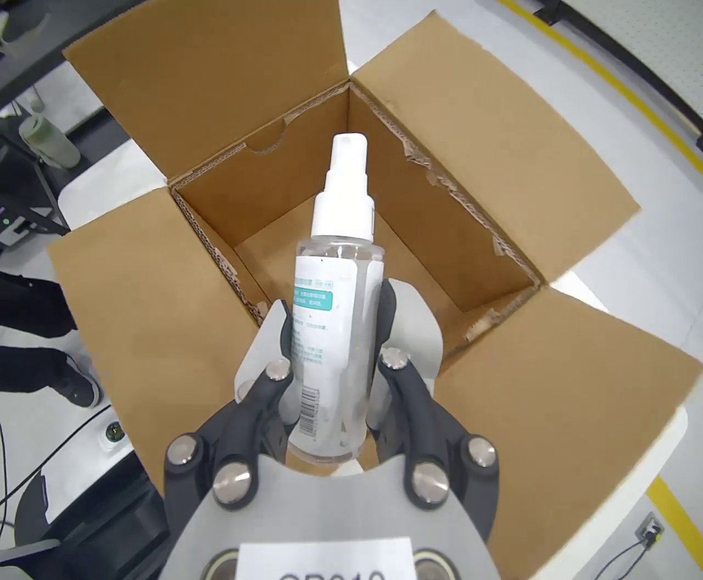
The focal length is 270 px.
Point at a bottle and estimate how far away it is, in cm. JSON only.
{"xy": [338, 265], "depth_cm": 9.8}
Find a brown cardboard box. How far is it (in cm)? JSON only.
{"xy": [491, 196], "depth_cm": 24.6}
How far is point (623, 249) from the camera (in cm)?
112.4
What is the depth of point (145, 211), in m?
0.238
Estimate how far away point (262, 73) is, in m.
0.230
